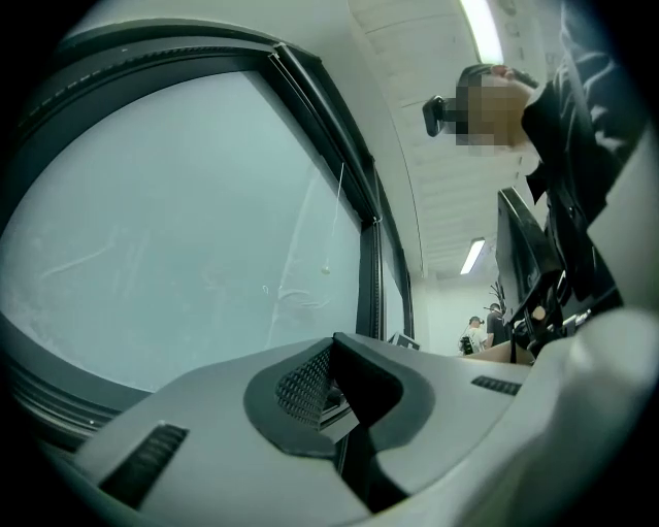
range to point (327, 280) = 17.0 in
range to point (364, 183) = 24.2 in
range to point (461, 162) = 50.4 in
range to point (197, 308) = 6.2 in
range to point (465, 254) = 98.7 in
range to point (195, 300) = 6.2 in
